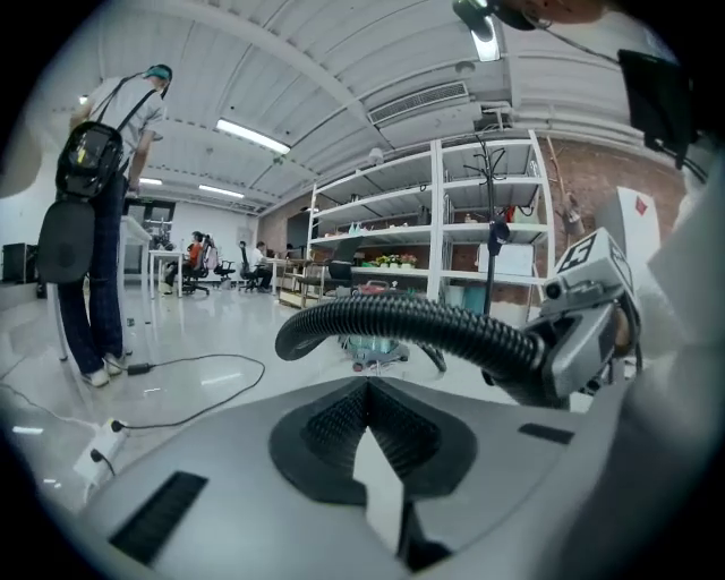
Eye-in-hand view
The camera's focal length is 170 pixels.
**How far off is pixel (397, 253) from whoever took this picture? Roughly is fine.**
244 cm

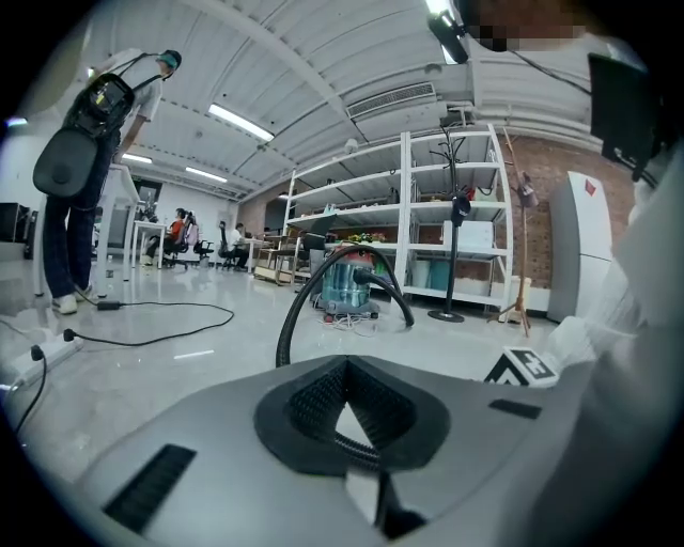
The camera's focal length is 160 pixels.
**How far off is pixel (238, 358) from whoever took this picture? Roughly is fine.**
39 cm

